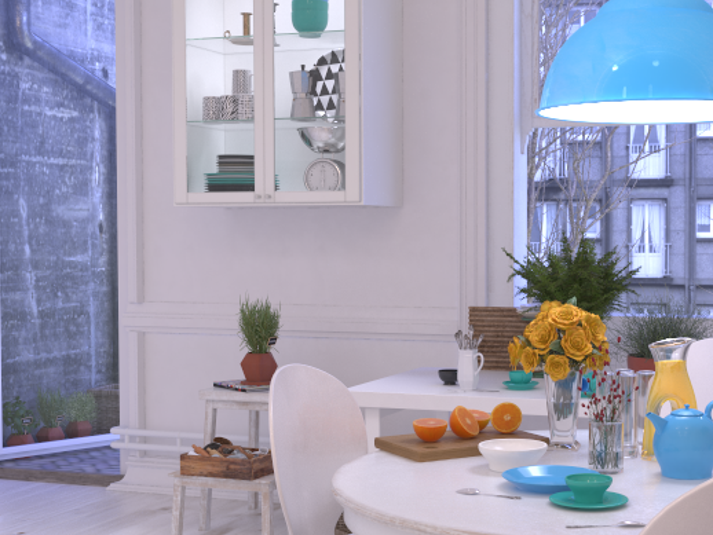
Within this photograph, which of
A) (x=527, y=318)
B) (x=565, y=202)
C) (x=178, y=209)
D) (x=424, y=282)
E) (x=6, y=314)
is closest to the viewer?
(x=527, y=318)

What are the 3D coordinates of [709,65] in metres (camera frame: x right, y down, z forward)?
(0.75, -0.43, 2.55)

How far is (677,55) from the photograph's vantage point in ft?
8.38

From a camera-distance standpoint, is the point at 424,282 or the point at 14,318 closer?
the point at 424,282

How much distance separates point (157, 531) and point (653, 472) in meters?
2.67

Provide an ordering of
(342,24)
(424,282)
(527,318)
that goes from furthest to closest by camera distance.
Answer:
1. (424,282)
2. (342,24)
3. (527,318)

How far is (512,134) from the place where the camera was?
15.8 feet

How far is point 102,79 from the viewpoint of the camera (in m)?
6.48

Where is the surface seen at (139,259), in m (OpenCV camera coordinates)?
(-0.94, -0.04, 5.46)

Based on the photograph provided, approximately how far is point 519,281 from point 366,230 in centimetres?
66

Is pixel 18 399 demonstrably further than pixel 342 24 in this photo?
Yes

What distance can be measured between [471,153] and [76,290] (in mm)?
2515

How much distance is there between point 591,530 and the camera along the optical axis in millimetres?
2020

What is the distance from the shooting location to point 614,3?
2.72 m

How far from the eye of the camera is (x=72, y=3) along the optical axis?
6368mm

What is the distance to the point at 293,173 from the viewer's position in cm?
472

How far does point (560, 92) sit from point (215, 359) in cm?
296

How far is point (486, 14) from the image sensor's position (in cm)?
481

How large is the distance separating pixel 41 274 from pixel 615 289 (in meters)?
3.23

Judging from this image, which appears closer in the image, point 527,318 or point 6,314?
point 527,318

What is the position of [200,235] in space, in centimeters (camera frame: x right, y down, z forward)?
(-67, -14, 536)

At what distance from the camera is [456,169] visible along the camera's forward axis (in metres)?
4.87

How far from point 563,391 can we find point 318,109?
2.20 metres
